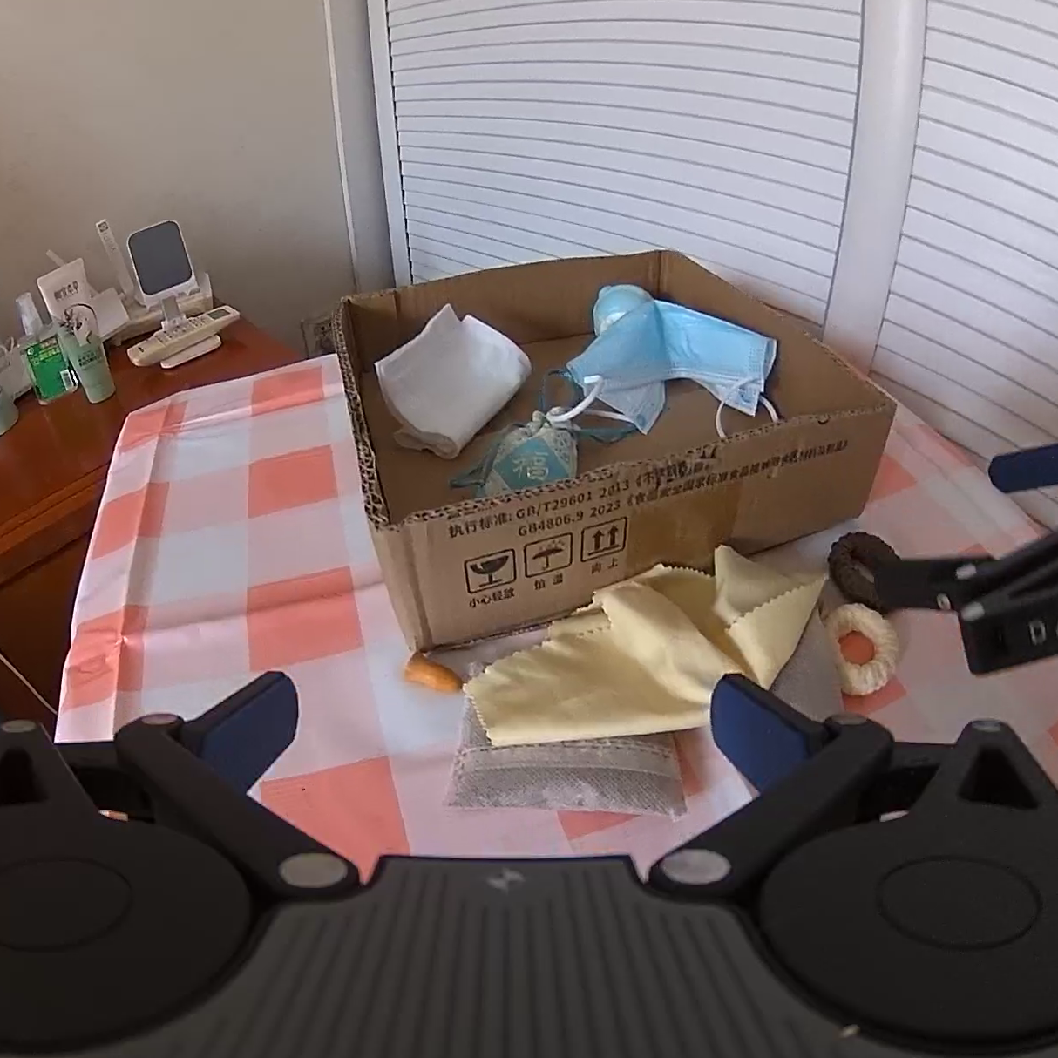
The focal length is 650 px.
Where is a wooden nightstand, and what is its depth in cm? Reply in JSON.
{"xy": [42, 462], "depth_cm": 52.3}
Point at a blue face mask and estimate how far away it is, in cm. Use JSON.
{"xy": [674, 363], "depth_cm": 40.2}
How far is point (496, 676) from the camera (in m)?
0.259
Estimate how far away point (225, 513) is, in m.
0.361
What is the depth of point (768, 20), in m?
0.403
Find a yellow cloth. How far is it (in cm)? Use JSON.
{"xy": [643, 654], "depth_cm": 25.1}
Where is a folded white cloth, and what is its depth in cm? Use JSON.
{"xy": [450, 389], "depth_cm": 37.2}
